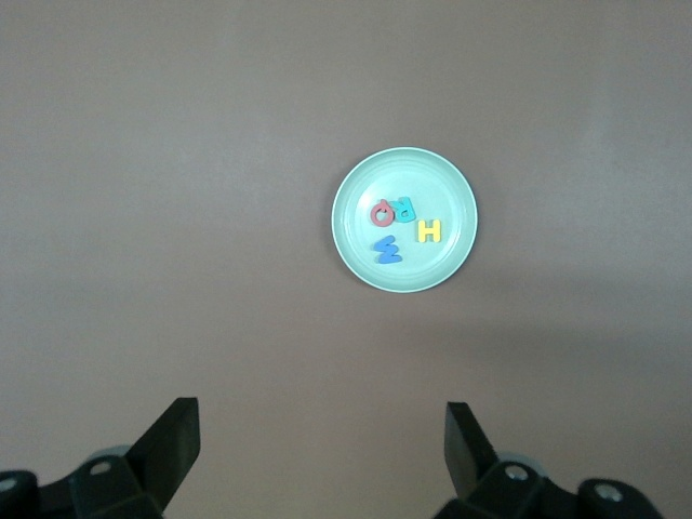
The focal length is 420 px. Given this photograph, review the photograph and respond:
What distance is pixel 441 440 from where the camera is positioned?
0.64 meters

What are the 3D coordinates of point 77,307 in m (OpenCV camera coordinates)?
(-0.427, 0.068, 0.653)

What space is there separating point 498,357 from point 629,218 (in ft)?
0.88

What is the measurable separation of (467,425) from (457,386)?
0.53 meters

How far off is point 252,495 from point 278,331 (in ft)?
0.91

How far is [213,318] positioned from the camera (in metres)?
0.64

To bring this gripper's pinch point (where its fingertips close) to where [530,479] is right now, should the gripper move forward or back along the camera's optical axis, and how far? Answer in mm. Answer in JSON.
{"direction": "back", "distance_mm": 62}

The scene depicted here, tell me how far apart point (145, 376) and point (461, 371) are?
1.610 ft

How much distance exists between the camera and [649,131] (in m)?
0.57

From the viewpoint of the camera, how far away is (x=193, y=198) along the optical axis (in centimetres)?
62.1

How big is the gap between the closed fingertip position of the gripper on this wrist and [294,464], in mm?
560

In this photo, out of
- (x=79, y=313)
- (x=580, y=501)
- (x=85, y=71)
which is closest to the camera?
(x=580, y=501)

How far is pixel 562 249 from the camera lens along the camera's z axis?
0.59 m

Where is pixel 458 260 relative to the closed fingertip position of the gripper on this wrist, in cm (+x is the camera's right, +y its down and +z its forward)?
(16.2, -6.8, 41.7)

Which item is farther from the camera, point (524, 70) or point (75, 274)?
point (75, 274)

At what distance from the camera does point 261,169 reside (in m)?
0.61

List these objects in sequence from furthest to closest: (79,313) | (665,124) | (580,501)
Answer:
1. (79,313)
2. (665,124)
3. (580,501)

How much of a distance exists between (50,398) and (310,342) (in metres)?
0.44

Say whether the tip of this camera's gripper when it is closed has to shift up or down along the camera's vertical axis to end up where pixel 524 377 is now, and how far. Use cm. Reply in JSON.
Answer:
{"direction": "down", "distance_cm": 10.6}

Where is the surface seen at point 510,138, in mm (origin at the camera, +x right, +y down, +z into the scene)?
(225, -174, 581)

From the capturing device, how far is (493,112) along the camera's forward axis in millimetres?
579

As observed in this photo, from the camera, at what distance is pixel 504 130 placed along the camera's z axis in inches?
22.84

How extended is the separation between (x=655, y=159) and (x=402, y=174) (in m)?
0.35

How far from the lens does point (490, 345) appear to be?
2.019 ft

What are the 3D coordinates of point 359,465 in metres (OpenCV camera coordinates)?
(0.016, 0.314, 0.650)

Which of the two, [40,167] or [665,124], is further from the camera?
[40,167]
